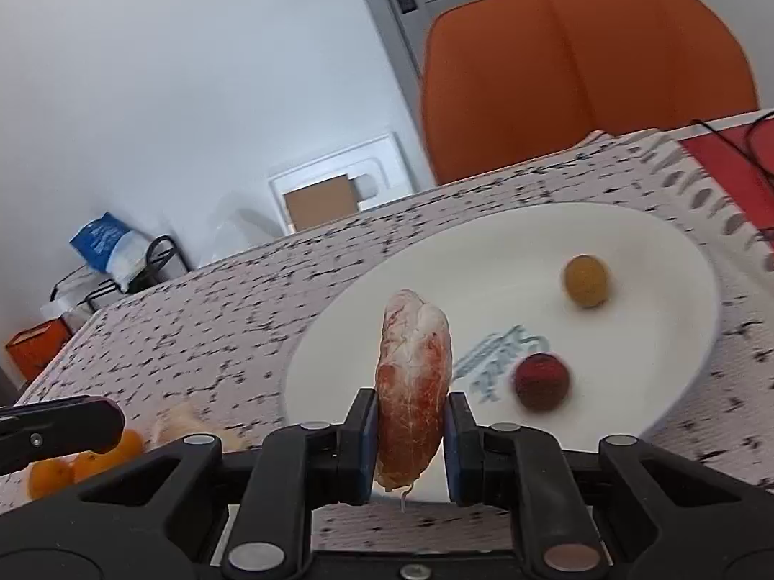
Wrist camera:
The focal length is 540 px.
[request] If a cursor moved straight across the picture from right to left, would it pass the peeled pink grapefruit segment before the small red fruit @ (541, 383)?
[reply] no
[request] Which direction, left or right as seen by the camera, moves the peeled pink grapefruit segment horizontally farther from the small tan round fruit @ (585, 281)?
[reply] left
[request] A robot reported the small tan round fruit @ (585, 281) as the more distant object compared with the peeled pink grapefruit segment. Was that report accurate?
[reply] yes
